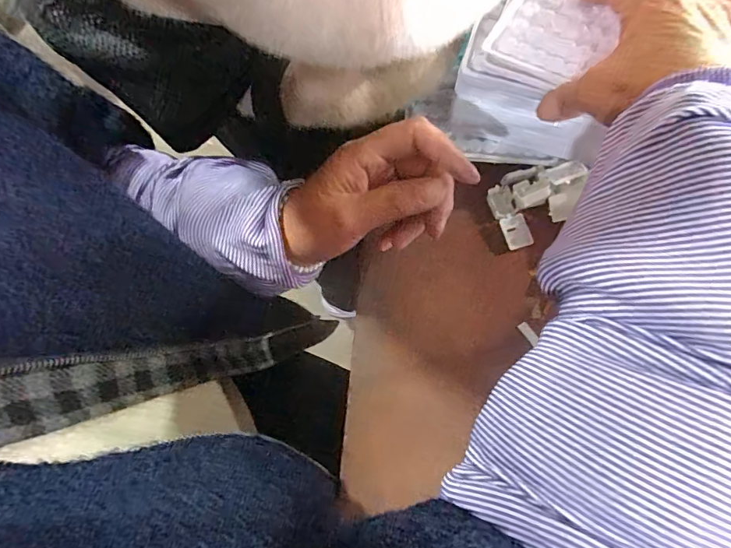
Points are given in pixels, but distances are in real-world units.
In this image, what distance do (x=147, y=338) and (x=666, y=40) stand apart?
311 mm

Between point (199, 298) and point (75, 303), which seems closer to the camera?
point (75, 303)

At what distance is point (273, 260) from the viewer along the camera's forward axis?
305mm

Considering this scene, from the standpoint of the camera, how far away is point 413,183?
282mm

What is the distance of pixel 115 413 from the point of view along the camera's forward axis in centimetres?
25.0

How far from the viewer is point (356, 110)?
0.35m

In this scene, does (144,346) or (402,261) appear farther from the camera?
(402,261)

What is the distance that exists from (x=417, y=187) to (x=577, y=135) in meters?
0.14

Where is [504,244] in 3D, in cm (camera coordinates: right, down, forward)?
(11.5, -2.4, 36.2)

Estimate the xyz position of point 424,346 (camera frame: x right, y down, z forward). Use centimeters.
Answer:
(4.7, 5.6, 34.5)

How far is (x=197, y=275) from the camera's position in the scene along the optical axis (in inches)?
12.28

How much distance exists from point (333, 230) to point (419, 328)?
11.4 centimetres

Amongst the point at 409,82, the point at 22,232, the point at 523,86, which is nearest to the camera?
the point at 22,232

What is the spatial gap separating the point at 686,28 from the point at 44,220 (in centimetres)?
31.3

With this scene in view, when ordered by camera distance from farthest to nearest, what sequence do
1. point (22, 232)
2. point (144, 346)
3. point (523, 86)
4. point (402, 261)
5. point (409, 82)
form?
point (402, 261), point (409, 82), point (523, 86), point (144, 346), point (22, 232)

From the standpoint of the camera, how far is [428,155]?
277mm

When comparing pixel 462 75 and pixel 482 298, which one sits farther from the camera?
pixel 482 298

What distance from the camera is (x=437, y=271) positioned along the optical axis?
1.214 ft

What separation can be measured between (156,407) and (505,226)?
0.28 m

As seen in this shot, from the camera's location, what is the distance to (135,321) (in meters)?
0.27

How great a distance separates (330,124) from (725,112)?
262 mm

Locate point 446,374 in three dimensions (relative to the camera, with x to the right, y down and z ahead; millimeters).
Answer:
(62, 75, 332)

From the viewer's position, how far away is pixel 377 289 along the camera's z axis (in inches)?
14.53
